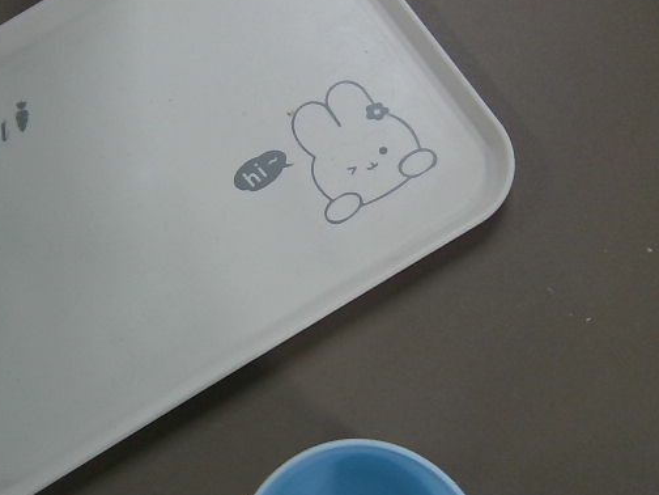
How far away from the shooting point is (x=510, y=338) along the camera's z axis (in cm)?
26.7

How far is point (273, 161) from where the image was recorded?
0.964ft

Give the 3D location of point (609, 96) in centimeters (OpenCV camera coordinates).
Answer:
(13.2, -7.1, 29.4)

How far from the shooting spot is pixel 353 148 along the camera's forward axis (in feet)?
0.962

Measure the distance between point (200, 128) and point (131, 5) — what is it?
0.277 ft

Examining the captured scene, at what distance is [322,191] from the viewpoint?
0.288 metres

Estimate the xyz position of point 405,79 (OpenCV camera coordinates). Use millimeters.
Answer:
(37, -82, 301)

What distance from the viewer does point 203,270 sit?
0.281 m

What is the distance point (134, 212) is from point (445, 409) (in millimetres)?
171

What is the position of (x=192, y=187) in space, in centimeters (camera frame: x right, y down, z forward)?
(-6.7, -2.9, 29.3)

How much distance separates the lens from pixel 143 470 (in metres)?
0.260

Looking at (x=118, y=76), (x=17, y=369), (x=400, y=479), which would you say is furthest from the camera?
(x=118, y=76)

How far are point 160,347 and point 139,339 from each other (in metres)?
0.011

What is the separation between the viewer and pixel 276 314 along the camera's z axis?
0.897 feet

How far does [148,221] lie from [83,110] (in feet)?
0.238

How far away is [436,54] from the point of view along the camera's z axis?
298 mm

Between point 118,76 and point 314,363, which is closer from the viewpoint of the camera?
point 314,363

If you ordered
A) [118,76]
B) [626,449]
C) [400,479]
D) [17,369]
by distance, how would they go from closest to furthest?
[400,479]
[626,449]
[17,369]
[118,76]

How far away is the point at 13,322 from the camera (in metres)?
0.280

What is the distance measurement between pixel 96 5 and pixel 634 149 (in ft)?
0.924

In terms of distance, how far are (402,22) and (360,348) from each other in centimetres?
16.3

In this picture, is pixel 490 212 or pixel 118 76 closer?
pixel 490 212
